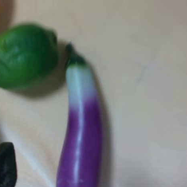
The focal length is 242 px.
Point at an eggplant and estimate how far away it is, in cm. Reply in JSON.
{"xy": [78, 132], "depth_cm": 24.8}
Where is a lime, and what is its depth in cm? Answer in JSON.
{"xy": [20, 55], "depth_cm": 23.7}
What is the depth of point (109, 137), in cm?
29.8
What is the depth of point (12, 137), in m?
0.295
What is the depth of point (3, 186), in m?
0.100
